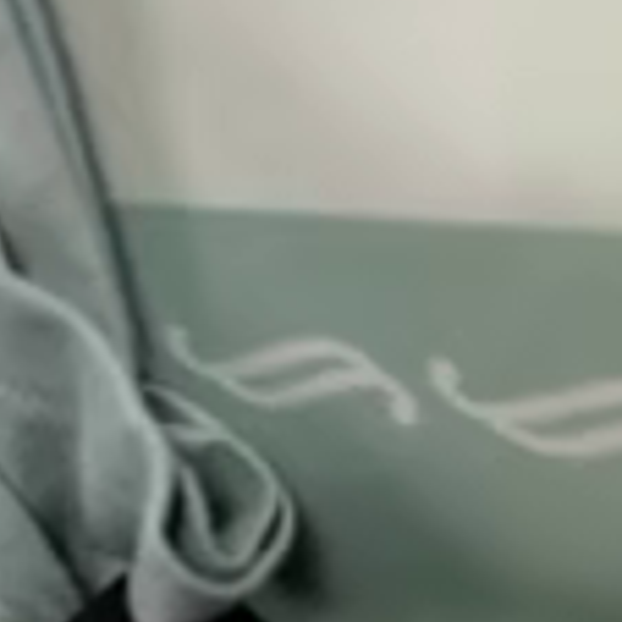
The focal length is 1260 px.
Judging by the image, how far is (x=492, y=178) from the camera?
0.382 ft

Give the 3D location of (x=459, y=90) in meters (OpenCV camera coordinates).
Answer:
(0.013, -0.019, 0.114)

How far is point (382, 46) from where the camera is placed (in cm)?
11.6

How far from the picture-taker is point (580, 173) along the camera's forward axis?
0.112 meters

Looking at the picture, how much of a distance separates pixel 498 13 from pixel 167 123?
0.038 meters

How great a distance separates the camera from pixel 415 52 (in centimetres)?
11.4

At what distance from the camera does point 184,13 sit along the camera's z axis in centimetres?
12.5

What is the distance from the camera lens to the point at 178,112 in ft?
0.427

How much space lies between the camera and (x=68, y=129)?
13.7 centimetres

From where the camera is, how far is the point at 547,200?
0.377ft

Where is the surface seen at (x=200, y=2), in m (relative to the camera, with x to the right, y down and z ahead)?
(-0.011, -0.030, 0.123)

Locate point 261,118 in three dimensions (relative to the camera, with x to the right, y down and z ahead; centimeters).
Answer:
(-0.5, -1.9, 12.5)

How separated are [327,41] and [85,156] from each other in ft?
0.111

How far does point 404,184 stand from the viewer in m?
0.121
